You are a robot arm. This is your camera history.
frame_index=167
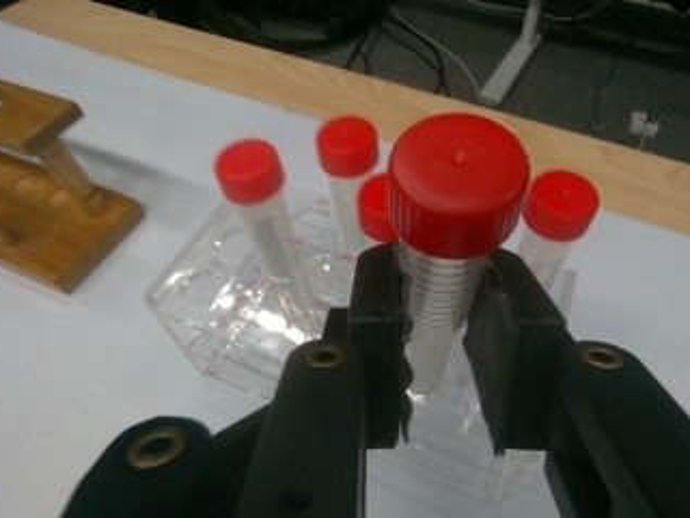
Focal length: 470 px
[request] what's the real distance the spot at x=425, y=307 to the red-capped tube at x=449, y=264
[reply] around 18 mm
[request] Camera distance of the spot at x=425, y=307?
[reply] around 88 mm
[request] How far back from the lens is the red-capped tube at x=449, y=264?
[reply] around 72 mm
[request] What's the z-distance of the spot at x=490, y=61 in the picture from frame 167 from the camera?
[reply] around 1489 mm
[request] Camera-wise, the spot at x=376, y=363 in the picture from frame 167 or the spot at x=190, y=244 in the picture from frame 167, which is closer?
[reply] the spot at x=376, y=363 in the picture from frame 167
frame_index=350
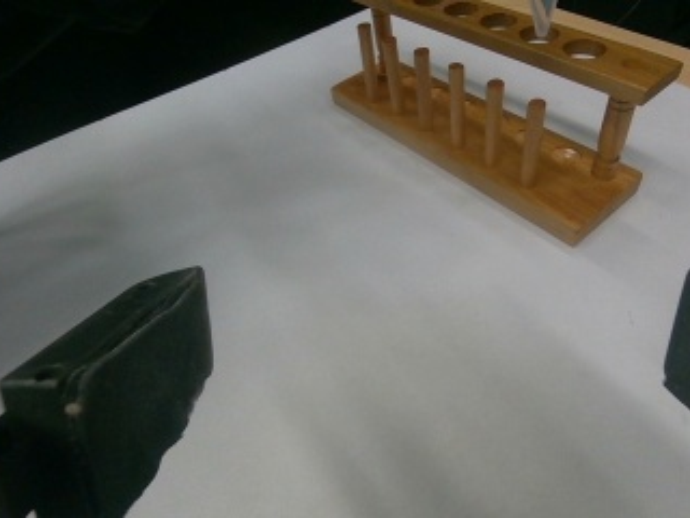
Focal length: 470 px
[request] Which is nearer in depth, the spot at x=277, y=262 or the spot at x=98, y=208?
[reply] the spot at x=277, y=262
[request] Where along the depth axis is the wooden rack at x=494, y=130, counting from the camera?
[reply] around 276 mm
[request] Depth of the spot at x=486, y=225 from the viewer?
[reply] around 285 mm
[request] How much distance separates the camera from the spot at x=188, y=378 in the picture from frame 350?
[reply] around 81 mm
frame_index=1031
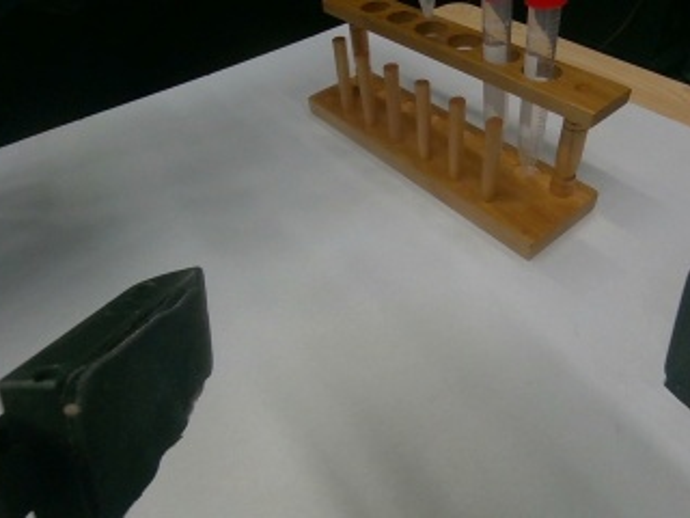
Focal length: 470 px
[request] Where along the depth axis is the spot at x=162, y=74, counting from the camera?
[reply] around 562 mm
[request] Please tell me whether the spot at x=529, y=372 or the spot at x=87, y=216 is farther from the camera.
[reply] the spot at x=87, y=216
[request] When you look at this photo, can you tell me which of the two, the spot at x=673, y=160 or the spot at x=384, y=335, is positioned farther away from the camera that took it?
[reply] the spot at x=673, y=160
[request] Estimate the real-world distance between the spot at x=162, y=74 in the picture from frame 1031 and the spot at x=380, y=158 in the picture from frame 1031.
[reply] around 341 mm
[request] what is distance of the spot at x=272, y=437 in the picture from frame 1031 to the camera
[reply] around 225 mm
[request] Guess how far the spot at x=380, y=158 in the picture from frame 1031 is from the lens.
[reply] around 359 mm
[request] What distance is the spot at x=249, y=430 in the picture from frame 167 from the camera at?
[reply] around 69 mm
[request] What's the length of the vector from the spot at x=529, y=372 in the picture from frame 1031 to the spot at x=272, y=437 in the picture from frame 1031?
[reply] around 129 mm
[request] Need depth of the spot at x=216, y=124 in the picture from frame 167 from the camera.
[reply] around 370 mm
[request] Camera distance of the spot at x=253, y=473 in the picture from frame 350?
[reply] around 211 mm
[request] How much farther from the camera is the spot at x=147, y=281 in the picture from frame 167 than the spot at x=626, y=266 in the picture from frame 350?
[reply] 40 mm
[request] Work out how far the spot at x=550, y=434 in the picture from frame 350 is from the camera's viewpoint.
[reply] around 197 mm
